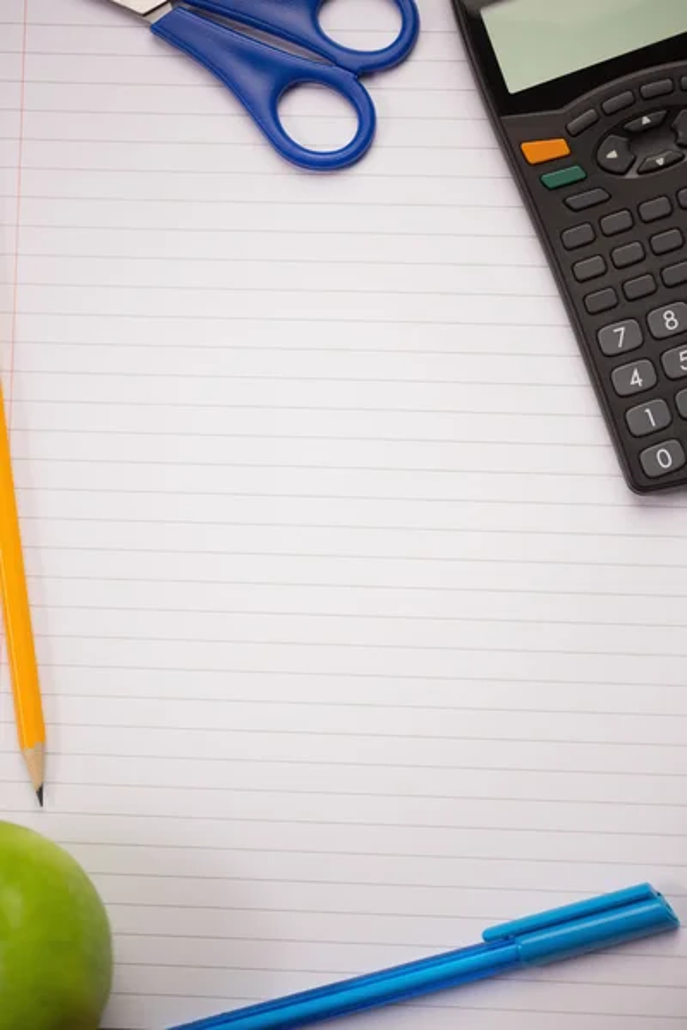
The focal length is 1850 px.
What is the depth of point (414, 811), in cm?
50.4
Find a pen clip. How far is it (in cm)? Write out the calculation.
Position in the image: (586, 926)
Edges: (486, 943), (670, 908)
Span in pixels = √((670 − 486)² + (943 − 908)²) = 187 px
True span ≈ 4.9 cm
Depth = focal length × true span / span in pixels = 1850 × 4.9 / 187 = 48.5 cm
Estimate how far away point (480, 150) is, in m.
0.55
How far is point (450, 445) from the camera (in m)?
0.53
